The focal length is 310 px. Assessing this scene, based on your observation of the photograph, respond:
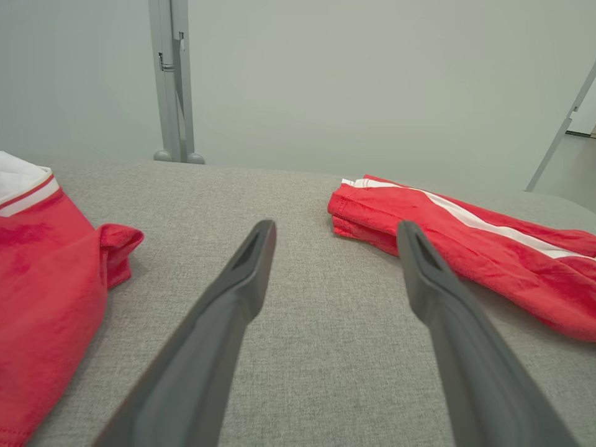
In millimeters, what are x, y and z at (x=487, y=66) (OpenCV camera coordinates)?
(432, -360, 637)

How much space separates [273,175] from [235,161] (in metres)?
0.354

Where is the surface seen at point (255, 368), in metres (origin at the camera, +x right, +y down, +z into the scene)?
(-0.026, 0.089, 0.190)

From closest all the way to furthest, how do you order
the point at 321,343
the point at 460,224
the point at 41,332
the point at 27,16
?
the point at 41,332
the point at 321,343
the point at 460,224
the point at 27,16

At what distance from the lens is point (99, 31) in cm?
56.2

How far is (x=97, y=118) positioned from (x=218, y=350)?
29.46 inches

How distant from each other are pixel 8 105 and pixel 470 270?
2.810 feet

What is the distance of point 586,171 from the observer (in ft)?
6.975

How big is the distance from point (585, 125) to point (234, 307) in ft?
14.656

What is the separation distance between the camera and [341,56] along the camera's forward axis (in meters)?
0.618

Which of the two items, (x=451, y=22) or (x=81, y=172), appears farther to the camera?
(x=451, y=22)

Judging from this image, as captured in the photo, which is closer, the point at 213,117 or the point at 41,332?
the point at 41,332

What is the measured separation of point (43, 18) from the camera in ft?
1.770

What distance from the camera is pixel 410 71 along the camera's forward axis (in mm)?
639

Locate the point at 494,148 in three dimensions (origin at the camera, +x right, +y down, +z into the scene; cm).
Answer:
(52.6, -20.2, 75.9)

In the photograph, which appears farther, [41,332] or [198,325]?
[41,332]

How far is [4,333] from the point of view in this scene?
16.4cm

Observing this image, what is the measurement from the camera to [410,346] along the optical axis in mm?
211

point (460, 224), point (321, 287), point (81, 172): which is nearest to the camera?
point (321, 287)

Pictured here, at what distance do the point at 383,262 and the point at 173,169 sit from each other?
28.8cm

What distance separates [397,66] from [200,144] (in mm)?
474

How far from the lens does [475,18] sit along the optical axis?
58.2 cm

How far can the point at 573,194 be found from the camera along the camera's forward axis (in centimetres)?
173.3
